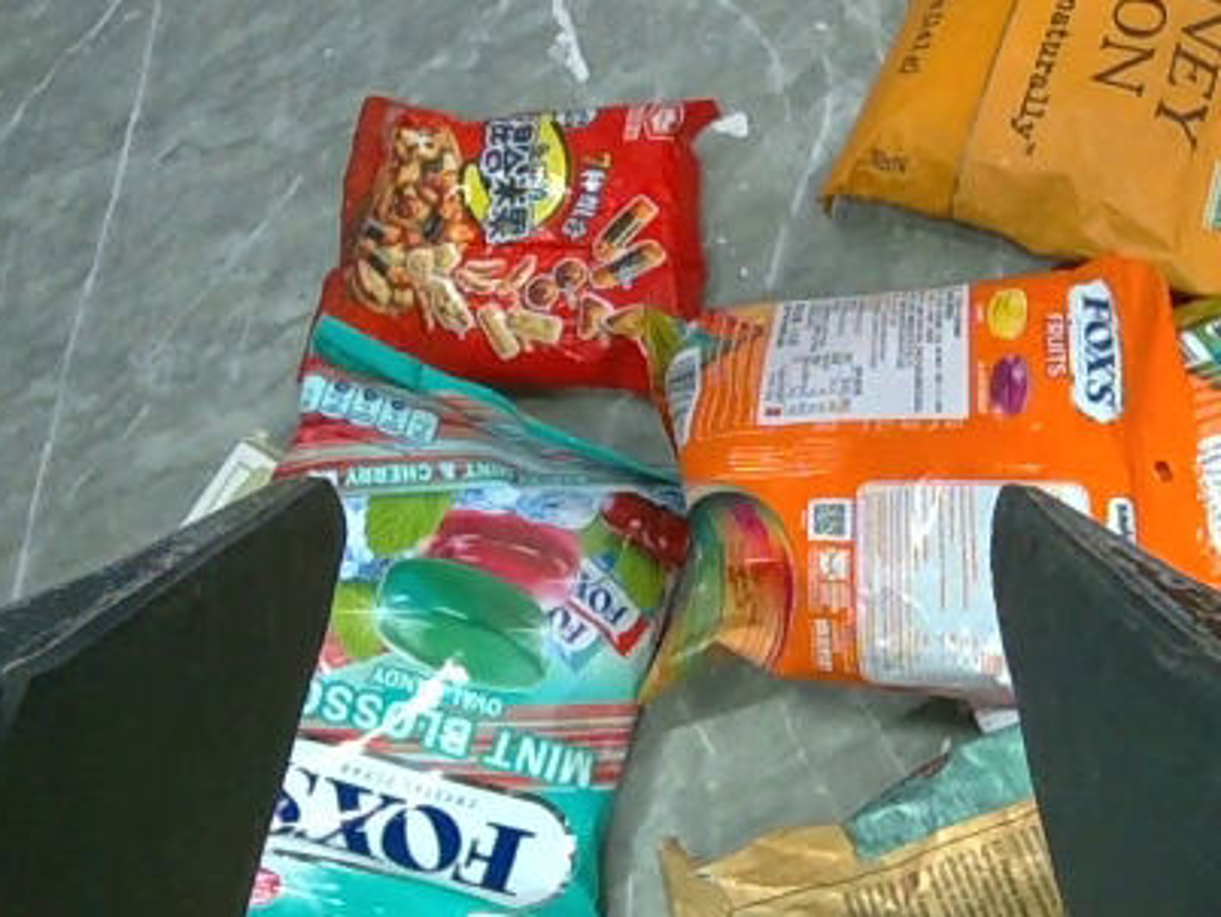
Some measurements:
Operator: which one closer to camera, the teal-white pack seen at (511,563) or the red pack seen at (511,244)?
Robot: The teal-white pack.
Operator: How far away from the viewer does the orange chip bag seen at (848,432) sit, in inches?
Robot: Roughly 13.2 in.
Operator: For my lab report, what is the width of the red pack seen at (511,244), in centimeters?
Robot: Roughly 13.3 cm.
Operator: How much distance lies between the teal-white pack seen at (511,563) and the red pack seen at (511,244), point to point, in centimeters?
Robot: Roughly 11.9 cm.
